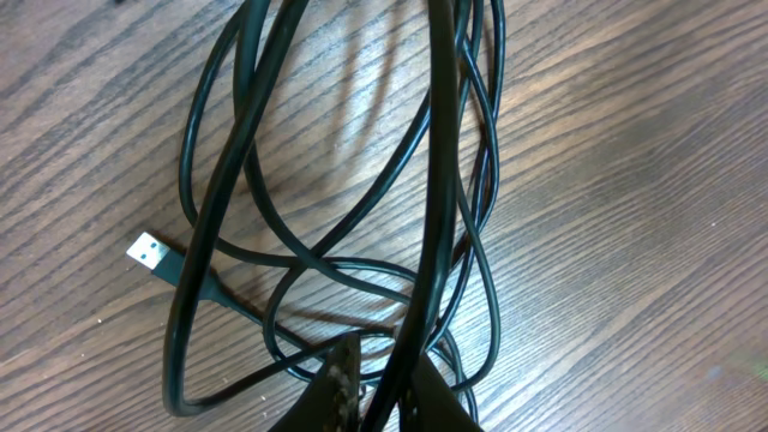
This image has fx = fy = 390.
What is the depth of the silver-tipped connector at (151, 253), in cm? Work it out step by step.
Real span ≈ 1.3 cm
Edge pixels: (135, 242), (161, 259)
Span in the image = sqrt((161 - 135)^2 + (259 - 242)^2) = 31 px
Depth = focal length * real span / span in the image = 390 * 1.3 / 31 = 16.4 cm
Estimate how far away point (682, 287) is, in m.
0.250
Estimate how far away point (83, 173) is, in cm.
16.0
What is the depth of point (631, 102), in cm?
20.5
